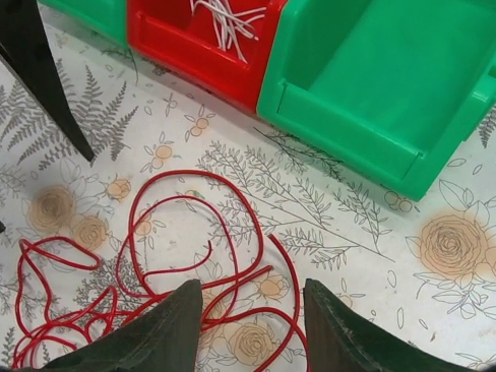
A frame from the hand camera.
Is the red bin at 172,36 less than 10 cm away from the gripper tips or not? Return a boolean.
False
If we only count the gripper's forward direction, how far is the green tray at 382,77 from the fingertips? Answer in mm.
Approximately 194 mm.
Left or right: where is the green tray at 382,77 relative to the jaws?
Right.
